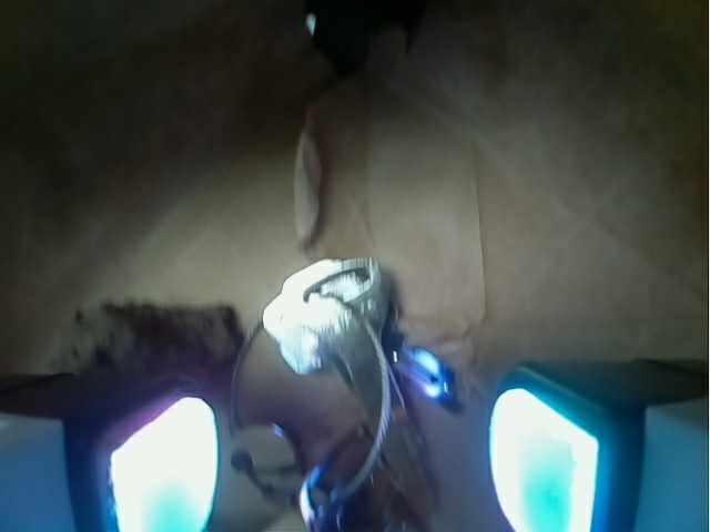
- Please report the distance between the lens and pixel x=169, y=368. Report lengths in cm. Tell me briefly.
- Pixel x=169, y=368 appears at a camera distance of 7.7 cm.
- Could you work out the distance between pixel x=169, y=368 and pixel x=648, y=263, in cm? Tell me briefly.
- The segment joining pixel x=169, y=368 and pixel x=648, y=263 has a length of 11.4 cm.
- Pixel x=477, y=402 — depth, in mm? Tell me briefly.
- From where the picture was taken, pixel x=477, y=402 is about 85 mm away.
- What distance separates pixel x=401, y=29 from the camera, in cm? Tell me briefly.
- Measured from the camera, pixel x=401, y=29 is 8.8 cm away.
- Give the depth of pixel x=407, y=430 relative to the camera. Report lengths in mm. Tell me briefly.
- Pixel x=407, y=430 has a depth from the camera of 84 mm.
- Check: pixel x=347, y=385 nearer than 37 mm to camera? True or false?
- False.
